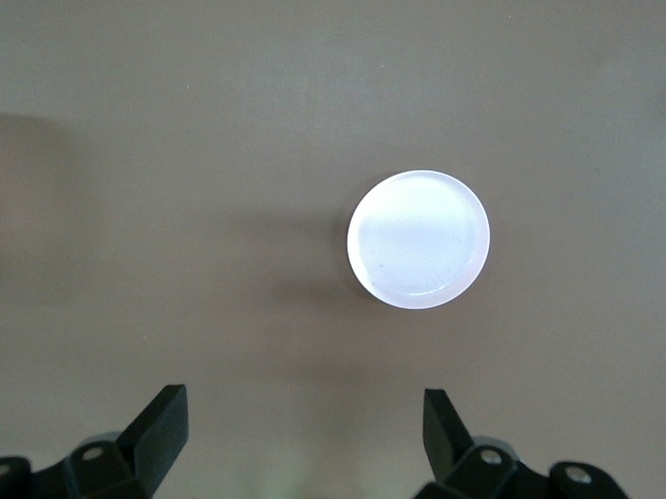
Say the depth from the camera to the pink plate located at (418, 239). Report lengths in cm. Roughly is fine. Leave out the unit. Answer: 53
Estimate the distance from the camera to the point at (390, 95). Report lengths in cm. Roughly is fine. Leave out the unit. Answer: 50
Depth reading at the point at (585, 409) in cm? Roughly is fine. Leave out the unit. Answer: 60
